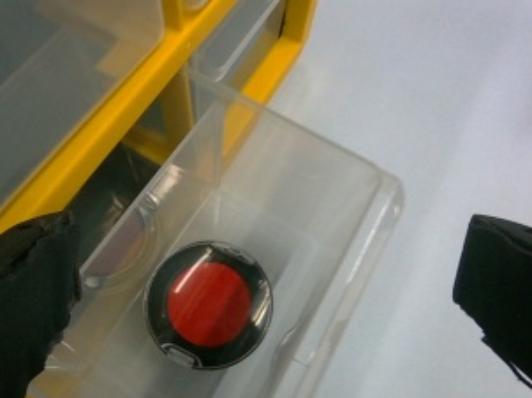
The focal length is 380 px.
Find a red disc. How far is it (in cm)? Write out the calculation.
Location: (208, 303)
Edges: (168, 304), (251, 304)
Size in pixels = 251 − 168 = 83 px
Physical size ≈ 3.9 cm
Depth = focal length × physical size / size in pixels = 380 × 3.9 / 83 = 17.9 cm
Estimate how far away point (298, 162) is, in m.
0.157
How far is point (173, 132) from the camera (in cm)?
18.6
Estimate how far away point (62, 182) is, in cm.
11.4
